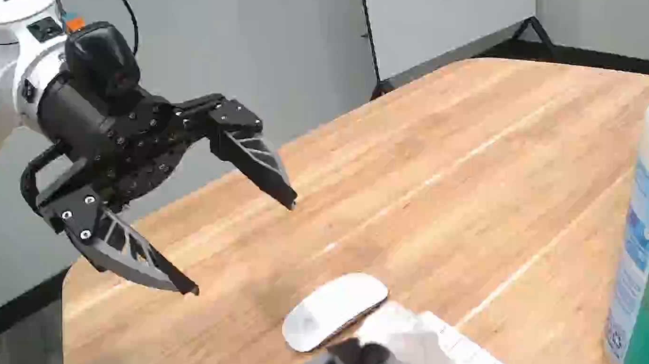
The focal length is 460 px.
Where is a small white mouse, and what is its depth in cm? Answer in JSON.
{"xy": [333, 305], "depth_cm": 45.1}
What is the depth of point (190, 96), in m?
1.834
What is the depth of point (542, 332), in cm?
39.9
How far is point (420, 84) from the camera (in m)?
0.933
